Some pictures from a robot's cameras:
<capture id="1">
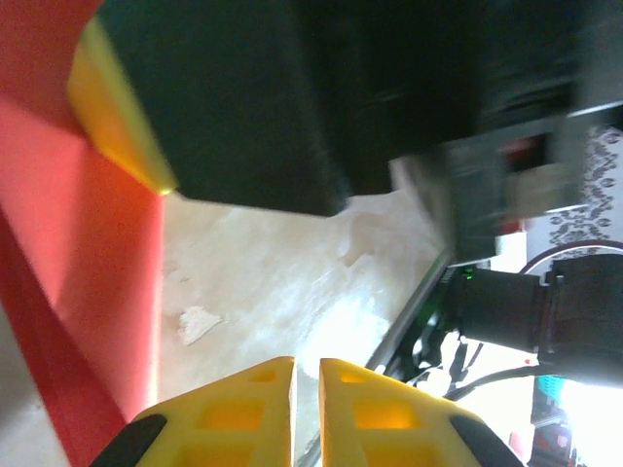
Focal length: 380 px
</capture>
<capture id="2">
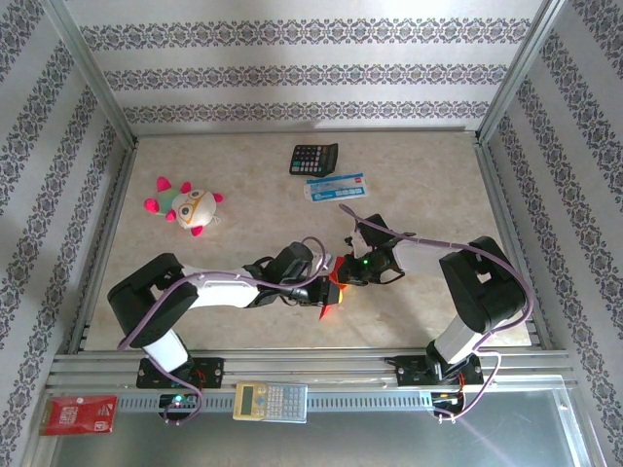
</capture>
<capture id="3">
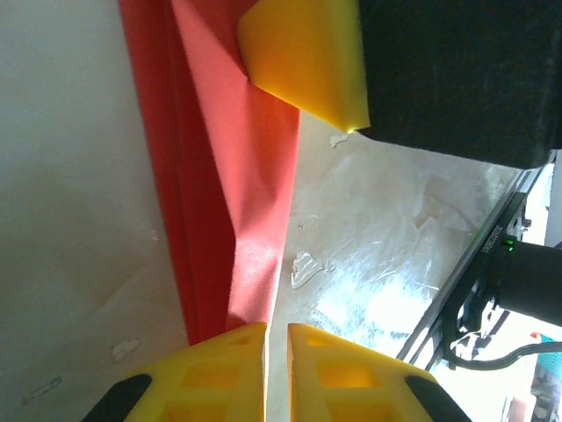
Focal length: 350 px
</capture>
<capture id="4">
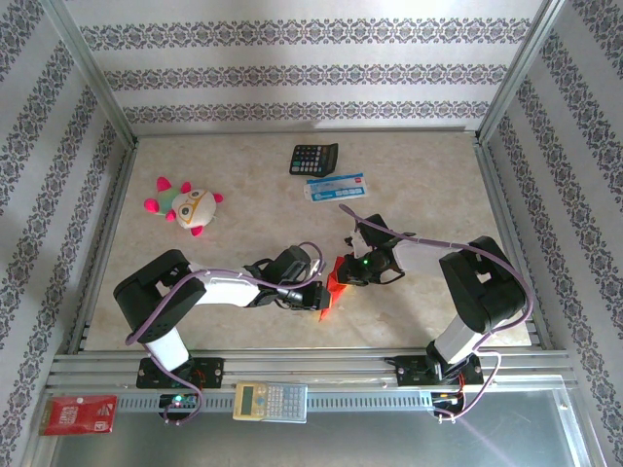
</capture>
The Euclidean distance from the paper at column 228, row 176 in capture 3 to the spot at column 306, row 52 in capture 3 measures 3.4 cm.
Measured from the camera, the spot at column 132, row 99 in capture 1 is 7.1 cm away.
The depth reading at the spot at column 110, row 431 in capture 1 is 11.1 cm.
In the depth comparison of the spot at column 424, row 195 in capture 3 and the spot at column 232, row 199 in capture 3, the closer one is the spot at column 232, row 199 in capture 3.
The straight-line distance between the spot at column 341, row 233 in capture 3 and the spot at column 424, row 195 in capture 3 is 7.8 cm.
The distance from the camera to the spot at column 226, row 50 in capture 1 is 6.5 cm.
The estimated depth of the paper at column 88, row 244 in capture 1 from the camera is 10.2 cm.
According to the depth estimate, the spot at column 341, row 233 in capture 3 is 13.6 cm from the camera.
